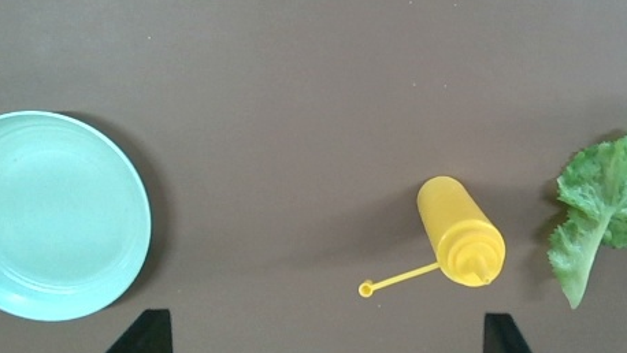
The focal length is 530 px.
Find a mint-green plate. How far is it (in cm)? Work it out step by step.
Pixel: (43, 215)
Opposite edges: (41, 112), (41, 319)
Span in pixels = 319 − 112 = 207 px
True span ≈ 20.0 cm
Depth = focal length × true span ÷ span in pixels = 530 × 20.0 ÷ 207 = 51.2 cm
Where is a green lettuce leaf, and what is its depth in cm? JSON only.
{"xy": [620, 188], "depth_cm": 48.8}
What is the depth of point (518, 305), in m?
0.524
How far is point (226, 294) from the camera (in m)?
0.519
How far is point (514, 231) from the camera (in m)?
0.513
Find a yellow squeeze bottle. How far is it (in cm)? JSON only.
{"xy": [466, 240], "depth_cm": 36.3}
